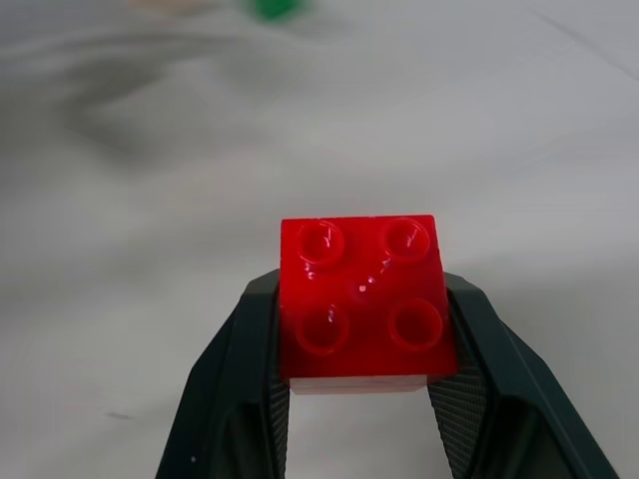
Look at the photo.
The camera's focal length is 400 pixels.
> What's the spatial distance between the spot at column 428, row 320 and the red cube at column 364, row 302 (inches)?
Just about 0.5 in.
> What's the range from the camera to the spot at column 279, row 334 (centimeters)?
About 7.2 cm.
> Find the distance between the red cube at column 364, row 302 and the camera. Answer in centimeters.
7.4 cm or so.
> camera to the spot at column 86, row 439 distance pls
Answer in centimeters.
It's 12.9 cm away.
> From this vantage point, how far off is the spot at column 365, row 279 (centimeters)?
Roughly 7.6 cm.
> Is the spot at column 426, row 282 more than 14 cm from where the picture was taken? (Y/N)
N.
